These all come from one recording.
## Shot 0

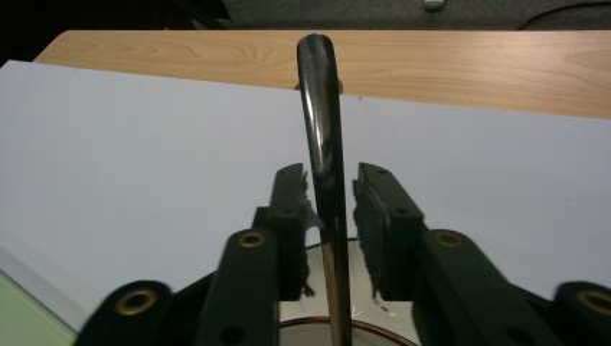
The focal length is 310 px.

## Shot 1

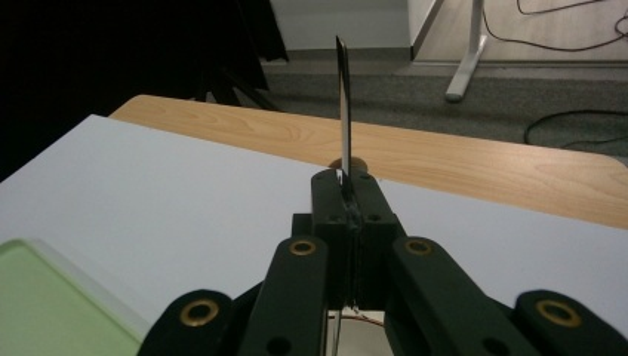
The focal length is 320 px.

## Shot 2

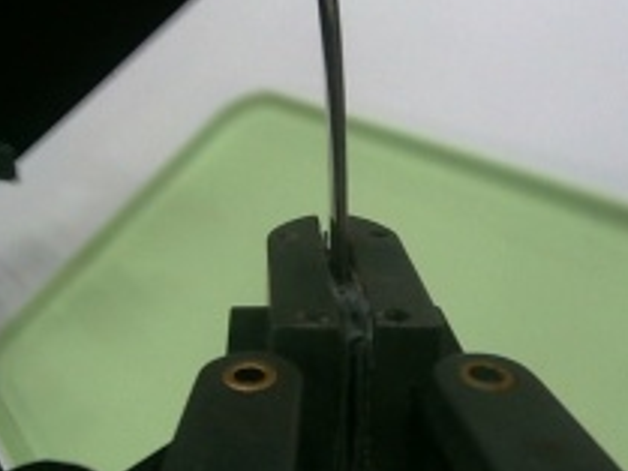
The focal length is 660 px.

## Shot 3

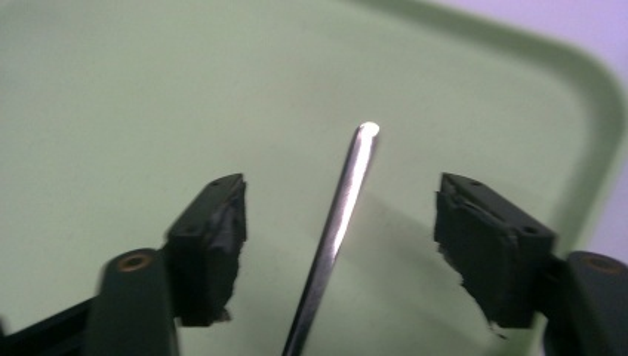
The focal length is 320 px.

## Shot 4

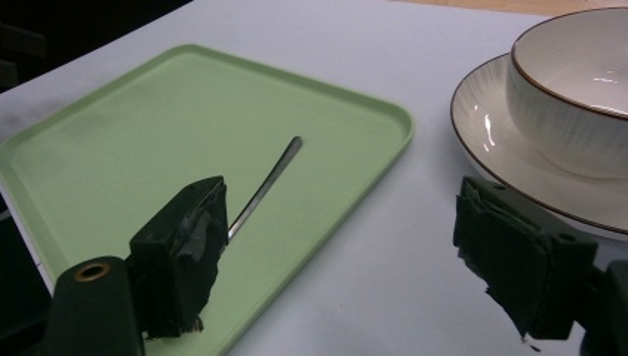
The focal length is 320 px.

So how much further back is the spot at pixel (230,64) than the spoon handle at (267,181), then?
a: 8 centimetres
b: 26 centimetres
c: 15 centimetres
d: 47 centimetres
c
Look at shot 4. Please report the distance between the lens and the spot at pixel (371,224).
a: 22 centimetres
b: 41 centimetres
a
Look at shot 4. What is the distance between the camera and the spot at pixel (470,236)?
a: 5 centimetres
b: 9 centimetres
b
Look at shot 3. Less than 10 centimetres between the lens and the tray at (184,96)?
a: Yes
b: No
b
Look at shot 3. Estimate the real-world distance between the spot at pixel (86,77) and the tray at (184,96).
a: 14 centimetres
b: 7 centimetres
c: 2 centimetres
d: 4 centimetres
b
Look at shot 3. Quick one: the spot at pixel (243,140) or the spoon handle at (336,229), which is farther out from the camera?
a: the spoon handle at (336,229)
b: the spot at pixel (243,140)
b
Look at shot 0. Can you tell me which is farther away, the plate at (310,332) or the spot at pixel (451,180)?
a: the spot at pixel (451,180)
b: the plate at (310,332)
a
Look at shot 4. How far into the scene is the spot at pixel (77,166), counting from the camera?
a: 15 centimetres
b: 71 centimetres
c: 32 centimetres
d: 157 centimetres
c
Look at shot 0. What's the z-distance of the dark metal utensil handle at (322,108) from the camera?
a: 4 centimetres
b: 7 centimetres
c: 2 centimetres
b
